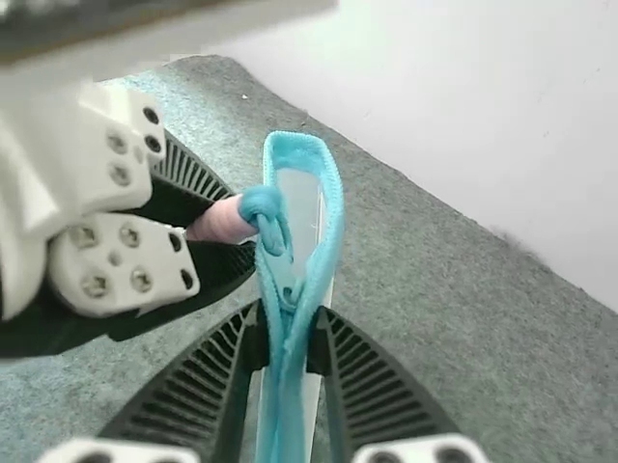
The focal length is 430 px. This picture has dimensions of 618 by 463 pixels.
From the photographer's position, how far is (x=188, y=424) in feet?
0.265

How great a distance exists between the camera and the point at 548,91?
37.8cm

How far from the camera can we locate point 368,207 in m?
0.455

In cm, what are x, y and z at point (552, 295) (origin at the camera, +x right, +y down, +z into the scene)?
(21.6, 5.8, 40.2)

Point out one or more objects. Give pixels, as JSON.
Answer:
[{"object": "pouch", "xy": [294, 221]}]

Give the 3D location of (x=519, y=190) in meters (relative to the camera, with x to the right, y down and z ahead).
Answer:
(0.203, -0.042, 0.439)

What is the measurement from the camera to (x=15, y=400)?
29.1 cm

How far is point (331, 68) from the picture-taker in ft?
1.723

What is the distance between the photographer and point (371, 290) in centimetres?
38.4

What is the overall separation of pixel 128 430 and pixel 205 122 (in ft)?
1.575

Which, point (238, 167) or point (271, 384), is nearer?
point (271, 384)

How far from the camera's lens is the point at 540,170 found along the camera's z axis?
416 mm

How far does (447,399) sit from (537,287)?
0.508ft

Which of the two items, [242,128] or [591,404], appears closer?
[591,404]

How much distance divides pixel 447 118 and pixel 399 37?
0.316 ft

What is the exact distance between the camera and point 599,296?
0.417 metres

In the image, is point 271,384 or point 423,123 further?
point 423,123

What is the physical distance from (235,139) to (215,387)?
43.8 centimetres
